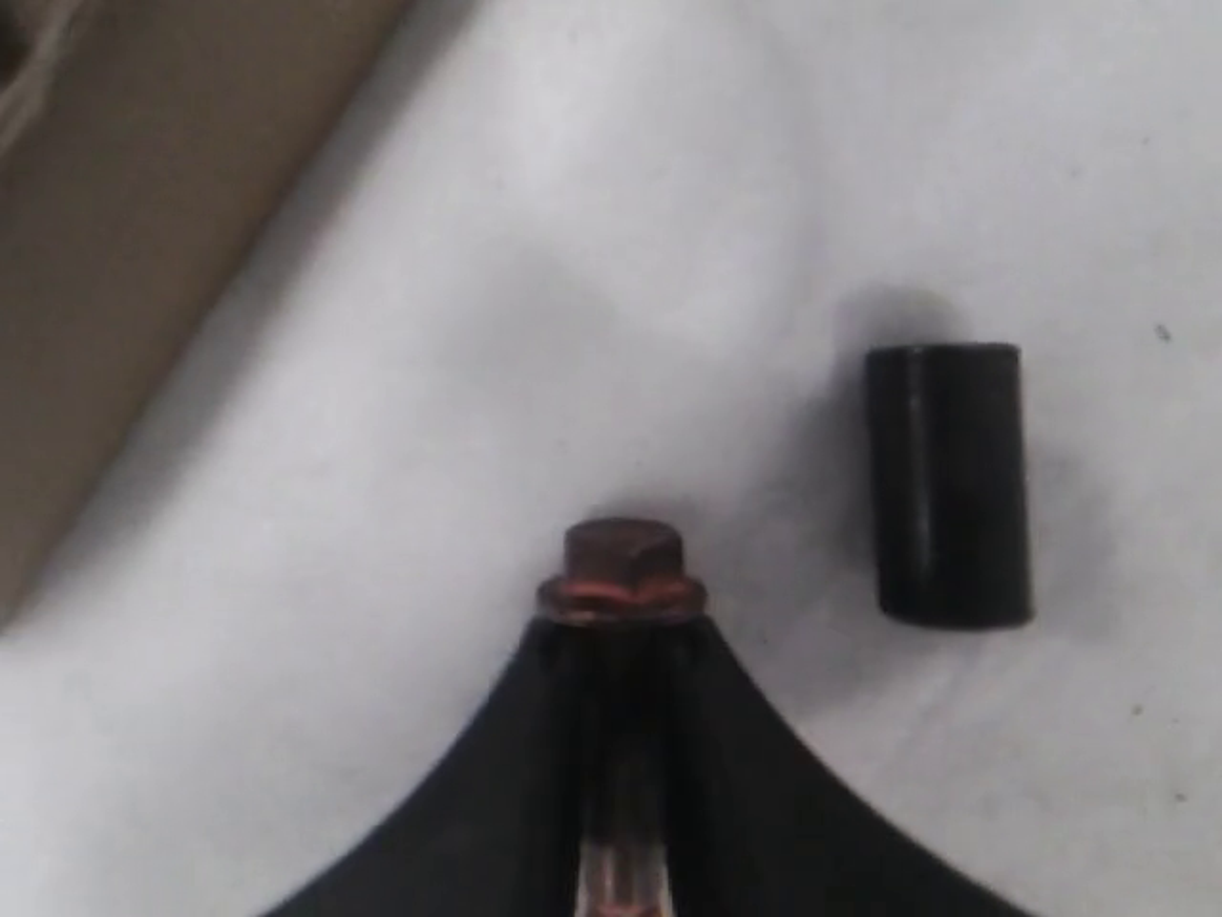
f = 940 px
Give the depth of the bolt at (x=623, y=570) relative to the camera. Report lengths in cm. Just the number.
10.8

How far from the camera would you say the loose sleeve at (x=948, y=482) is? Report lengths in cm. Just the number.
11.9

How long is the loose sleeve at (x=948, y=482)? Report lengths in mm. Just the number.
36

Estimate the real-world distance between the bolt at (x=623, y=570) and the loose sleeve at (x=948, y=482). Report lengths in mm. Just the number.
44

